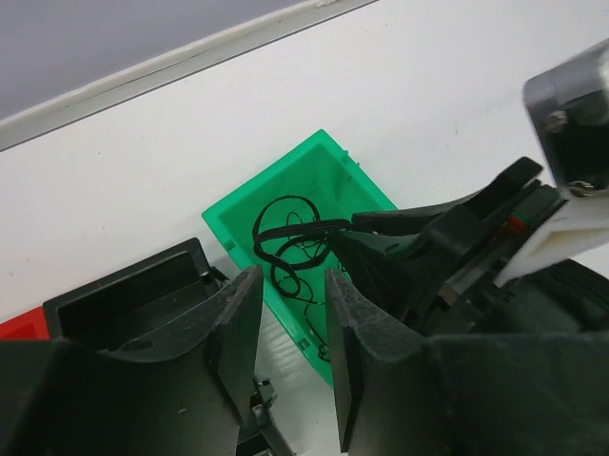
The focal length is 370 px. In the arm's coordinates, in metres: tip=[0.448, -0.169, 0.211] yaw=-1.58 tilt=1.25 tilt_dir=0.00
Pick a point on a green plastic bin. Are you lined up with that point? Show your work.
Green plastic bin: pixel (318, 171)
Spot straight below the gripper: (312, 326)
Gap right in the picture ≈ 0.009 m
Gap up in the picture ≈ 0.127 m
Picture right, in the arm's axes = (cos(yaw), sin(yaw)) = (cos(-1.58), sin(-1.58)) = (-0.009, -1.000)
Picture up, in the arm's axes = (-sin(yaw), cos(yaw)) = (1.000, -0.009)
Move = gap right × picture right + gap up × picture up = 0.009 × (-0.009, -1.000) + 0.127 × (1.000, -0.009) = (0.127, -0.010) m
Goal = tip + move = (0.448, -0.169) + (0.127, -0.010) = (0.575, -0.179) m
Distance to move = √(0.127² + (-0.010)²) = 0.127 m
Lined up (within 0.02 m)? 0.127 ≥ 0.02, so no
